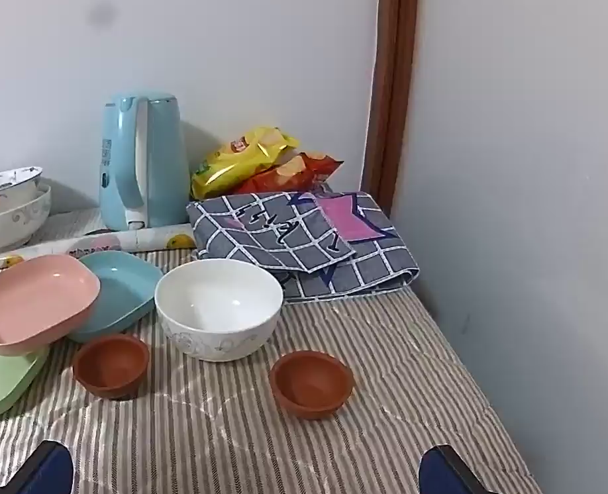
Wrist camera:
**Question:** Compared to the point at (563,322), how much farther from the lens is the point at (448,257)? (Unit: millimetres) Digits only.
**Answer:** 237

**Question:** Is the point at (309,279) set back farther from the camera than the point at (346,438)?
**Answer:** Yes

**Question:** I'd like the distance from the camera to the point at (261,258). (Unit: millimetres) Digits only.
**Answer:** 458

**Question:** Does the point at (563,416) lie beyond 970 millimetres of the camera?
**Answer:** No

